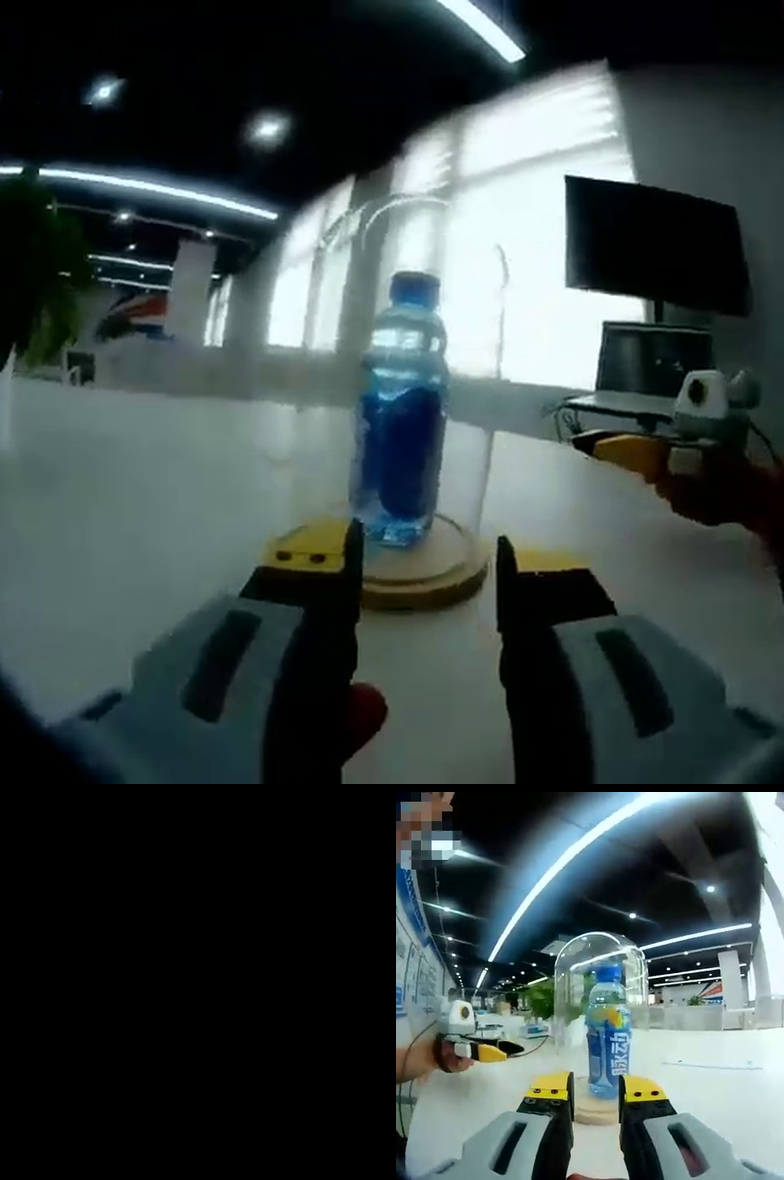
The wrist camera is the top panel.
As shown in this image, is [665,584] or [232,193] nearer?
[665,584]

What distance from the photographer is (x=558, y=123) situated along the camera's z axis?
1278mm

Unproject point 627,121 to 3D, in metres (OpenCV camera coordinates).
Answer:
(1.067, -1.298, 0.956)

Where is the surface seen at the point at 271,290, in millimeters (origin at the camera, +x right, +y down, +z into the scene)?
(-1558, -1272, 4087)

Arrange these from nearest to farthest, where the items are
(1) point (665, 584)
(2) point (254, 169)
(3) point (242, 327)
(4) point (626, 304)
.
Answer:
(1) point (665, 584), (4) point (626, 304), (2) point (254, 169), (3) point (242, 327)

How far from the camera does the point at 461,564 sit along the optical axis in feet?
0.755

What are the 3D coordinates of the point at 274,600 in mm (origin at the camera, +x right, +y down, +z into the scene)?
(-30, 50, 69)

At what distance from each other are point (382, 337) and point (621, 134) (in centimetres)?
174.3

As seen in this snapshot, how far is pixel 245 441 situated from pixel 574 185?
3.616ft

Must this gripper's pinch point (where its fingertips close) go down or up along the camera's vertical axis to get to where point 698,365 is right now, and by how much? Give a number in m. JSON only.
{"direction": "up", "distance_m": 0.116}

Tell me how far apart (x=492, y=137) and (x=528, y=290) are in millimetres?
1109

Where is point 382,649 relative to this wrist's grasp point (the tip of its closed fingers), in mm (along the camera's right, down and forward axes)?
(-24, 94, 25)

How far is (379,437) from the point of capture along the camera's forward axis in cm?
24.8

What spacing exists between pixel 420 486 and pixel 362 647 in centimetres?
13.0

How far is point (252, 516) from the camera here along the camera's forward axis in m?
0.295

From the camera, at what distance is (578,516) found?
0.349 metres

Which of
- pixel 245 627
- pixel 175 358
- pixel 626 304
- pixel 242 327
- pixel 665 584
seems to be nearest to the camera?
pixel 245 627

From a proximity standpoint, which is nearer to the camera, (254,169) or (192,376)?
(192,376)

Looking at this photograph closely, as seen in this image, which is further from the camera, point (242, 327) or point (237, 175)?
point (242, 327)

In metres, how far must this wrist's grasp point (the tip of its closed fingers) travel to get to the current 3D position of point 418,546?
0.152

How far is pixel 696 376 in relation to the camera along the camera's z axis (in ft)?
0.813

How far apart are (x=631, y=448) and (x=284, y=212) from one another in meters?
4.608

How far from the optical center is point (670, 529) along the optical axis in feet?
0.920

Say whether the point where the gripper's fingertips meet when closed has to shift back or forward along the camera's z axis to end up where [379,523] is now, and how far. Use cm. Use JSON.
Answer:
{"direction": "forward", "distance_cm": 12.7}

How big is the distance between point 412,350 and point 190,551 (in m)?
0.231

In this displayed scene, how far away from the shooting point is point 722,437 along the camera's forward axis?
0.683 feet

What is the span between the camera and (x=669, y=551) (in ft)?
0.762
